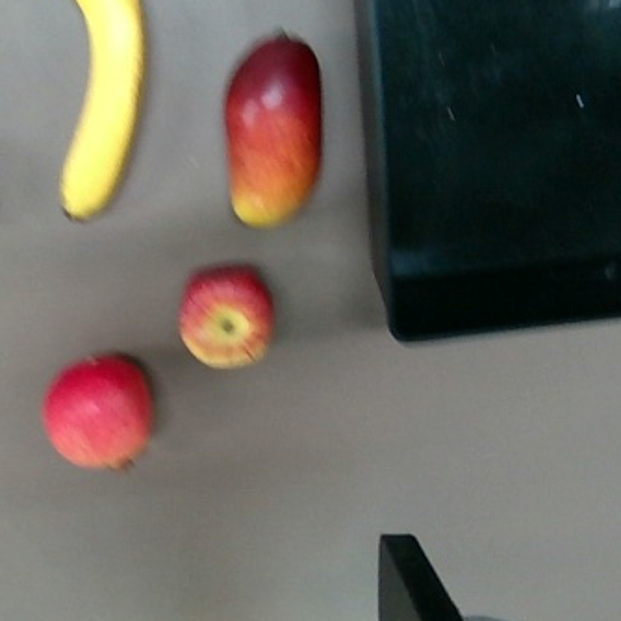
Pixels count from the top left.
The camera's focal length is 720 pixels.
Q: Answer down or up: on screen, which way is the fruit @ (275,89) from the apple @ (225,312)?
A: up
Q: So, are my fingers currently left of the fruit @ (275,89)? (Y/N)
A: Y
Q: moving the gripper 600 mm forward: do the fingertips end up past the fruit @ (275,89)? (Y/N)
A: Y
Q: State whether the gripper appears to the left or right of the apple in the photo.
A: left
